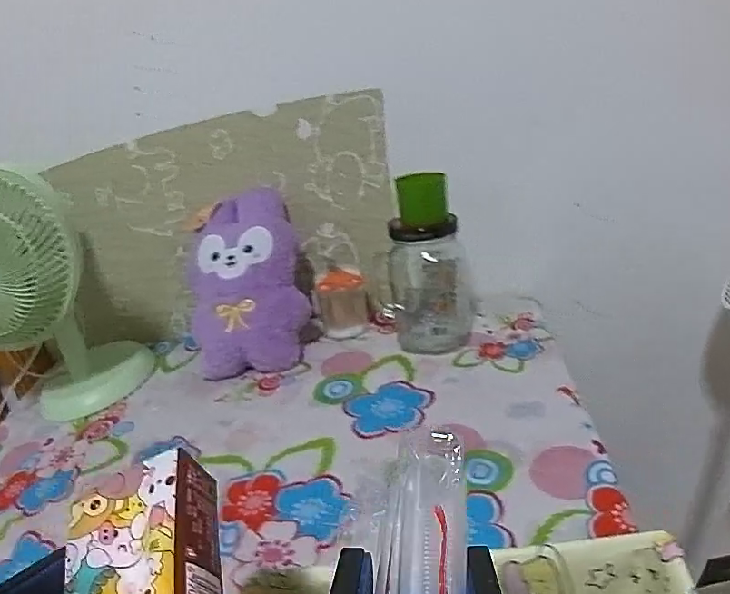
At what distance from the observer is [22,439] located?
1.899ft

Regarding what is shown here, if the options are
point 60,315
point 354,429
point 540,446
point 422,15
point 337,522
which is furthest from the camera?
point 422,15

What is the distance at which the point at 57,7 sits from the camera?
0.59 meters

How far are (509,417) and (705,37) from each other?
54.7 centimetres

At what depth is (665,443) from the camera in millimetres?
781

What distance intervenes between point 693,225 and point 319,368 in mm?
520

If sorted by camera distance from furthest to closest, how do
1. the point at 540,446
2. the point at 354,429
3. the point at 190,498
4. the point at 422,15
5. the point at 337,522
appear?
the point at 422,15, the point at 354,429, the point at 540,446, the point at 337,522, the point at 190,498

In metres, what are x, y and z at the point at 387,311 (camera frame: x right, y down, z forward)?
(0.028, 0.019, 0.716)

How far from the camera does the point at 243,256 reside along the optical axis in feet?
2.03

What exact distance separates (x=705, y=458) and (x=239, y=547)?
2.594ft

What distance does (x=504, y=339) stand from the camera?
0.60 metres

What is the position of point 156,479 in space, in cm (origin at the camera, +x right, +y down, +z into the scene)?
(-6.2, 5.1, 15.1)

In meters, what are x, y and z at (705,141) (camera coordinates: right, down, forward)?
(0.427, -0.227, 0.613)

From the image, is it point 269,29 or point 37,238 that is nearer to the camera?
point 37,238

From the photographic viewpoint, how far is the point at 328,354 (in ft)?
2.07

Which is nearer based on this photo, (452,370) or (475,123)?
(452,370)

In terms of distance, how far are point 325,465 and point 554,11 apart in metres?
0.56

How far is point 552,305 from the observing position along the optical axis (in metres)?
0.71

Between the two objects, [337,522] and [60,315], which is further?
[60,315]

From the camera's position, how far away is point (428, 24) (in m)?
0.60

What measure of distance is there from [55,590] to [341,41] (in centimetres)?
62.2

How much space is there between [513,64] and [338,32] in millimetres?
204

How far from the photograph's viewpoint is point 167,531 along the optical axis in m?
0.14
